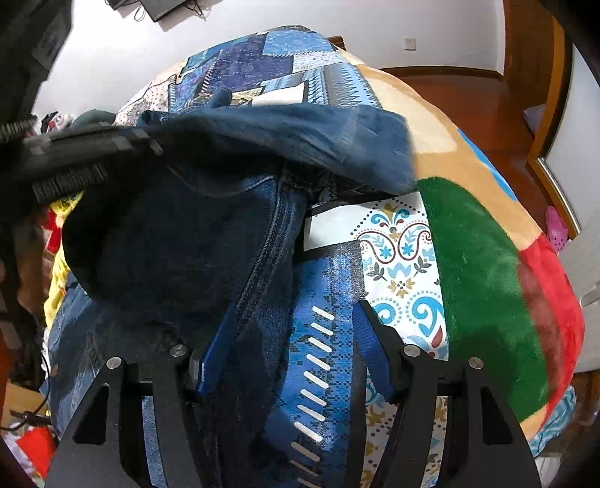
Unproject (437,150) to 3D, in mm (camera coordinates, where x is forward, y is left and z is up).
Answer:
(151, -119, 80)

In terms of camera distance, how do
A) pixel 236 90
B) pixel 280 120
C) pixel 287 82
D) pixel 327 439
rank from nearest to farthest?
1. pixel 327 439
2. pixel 280 120
3. pixel 287 82
4. pixel 236 90

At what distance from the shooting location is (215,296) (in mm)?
121

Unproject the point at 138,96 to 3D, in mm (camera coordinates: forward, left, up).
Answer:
(524, 520, 512)

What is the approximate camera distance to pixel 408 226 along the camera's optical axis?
0.409ft

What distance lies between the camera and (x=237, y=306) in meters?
0.12

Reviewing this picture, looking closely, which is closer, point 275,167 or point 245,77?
point 275,167

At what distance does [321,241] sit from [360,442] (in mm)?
116

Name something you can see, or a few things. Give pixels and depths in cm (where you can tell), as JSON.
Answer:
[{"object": "jeans", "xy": [180, 255]}, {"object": "blue patchwork cover", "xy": [323, 360], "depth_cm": 10.8}]

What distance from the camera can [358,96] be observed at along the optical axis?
211 millimetres

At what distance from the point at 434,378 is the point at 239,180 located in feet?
0.50

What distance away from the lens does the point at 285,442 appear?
0.245ft

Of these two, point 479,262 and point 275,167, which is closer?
point 479,262

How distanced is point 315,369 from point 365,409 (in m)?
0.03

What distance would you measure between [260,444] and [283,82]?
19.66 inches

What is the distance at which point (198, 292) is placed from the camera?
0.12 m

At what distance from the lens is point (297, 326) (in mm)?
127

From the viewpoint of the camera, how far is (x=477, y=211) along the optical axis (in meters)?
0.12
